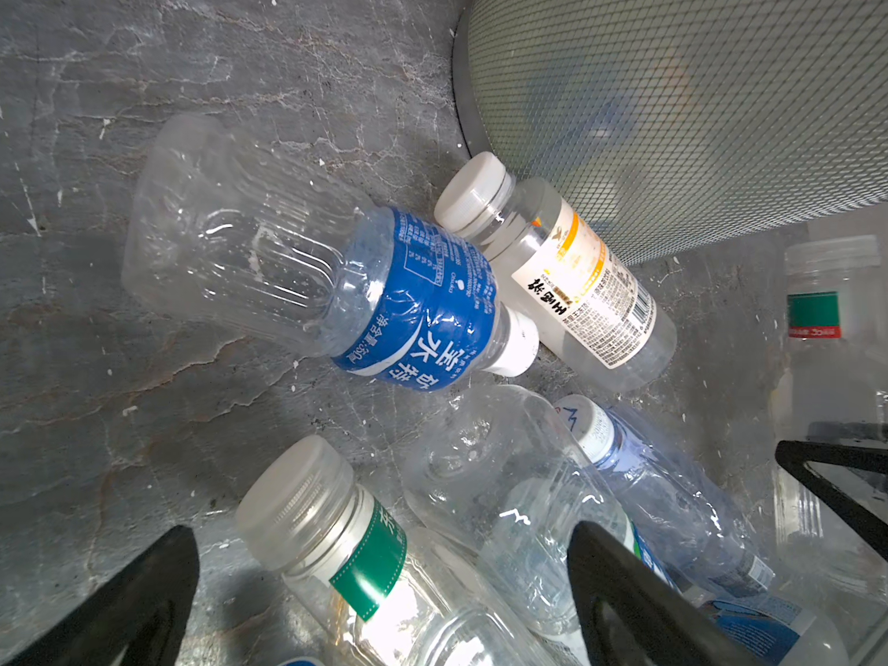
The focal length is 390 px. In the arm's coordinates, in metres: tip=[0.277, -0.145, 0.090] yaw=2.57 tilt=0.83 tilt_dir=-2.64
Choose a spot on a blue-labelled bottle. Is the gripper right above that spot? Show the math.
Blue-labelled bottle: at (264, 249)
Spot straight below the gripper: (333, 524)
Error right in the picture ≈ -0.030 m
Error up in the picture ≈ 0.074 m
Picture right, in the arm's axes = (cos(yaw), sin(yaw)) = (cos(2.57), sin(2.57)) = (-0.841, 0.541)
Picture up, in the arm's axes = (-sin(yaw), cos(yaw)) = (-0.541, -0.841)
Move = error right × picture right + error up × picture up = -0.030 × (-0.841, 0.541) + 0.074 × (-0.541, -0.841) = (-0.015, -0.078) m
Goal = tip + move = (0.277, -0.145) + (-0.015, -0.078) = (0.262, -0.223) m
Distance to move = √((-0.015)² + (-0.078)²) = 0.079 m
Lined up (within 0.02 m)? 0.079 ≥ 0.02, so no
